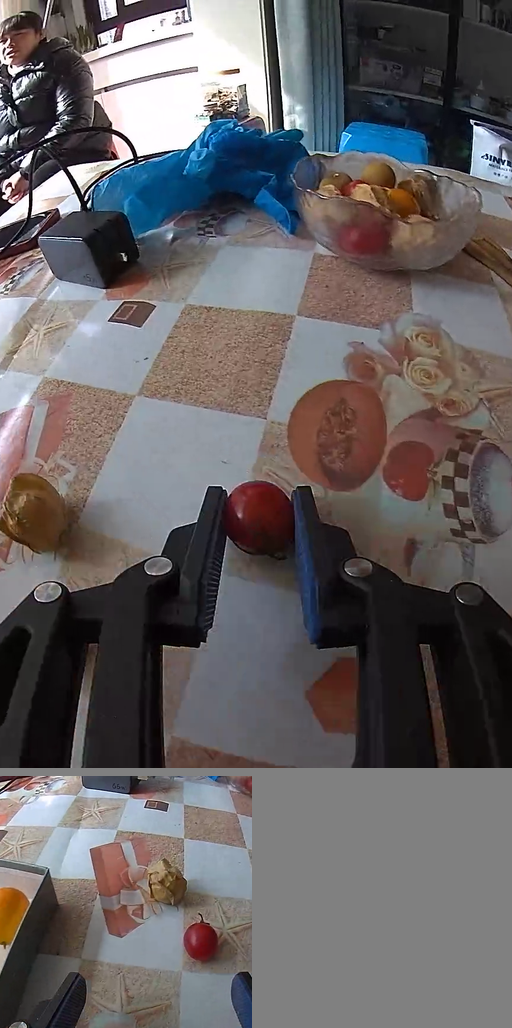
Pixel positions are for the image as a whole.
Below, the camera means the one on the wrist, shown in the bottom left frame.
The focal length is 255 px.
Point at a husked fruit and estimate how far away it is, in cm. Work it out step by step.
Position in the image: (166, 882)
Edge pixels: (163, 858), (170, 904)
Size in pixels = sqrt((170 - 163)^2 + (904 - 858)^2) = 47 px
True size ≈ 3.3 cm
Distance from the camera = focal length * true size / size in pixels = 255 * 3.3 / 47 = 17.9 cm
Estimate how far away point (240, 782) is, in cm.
29.2
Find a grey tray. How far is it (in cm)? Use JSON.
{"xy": [40, 894], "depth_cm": 14.9}
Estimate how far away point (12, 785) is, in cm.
28.7
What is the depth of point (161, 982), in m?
0.153
